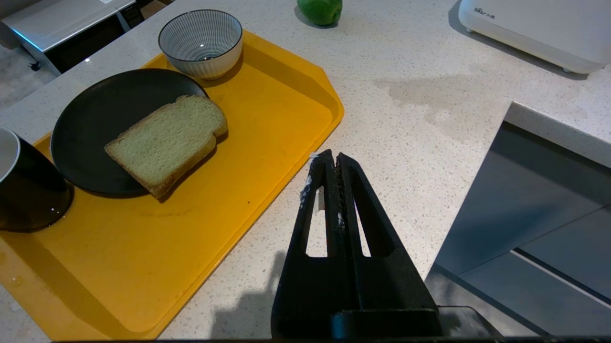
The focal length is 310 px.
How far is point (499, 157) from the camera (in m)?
0.574
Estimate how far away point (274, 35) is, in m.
0.535
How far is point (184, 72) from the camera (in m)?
0.436
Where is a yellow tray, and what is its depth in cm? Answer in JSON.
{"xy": [268, 142], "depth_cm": 41.9}
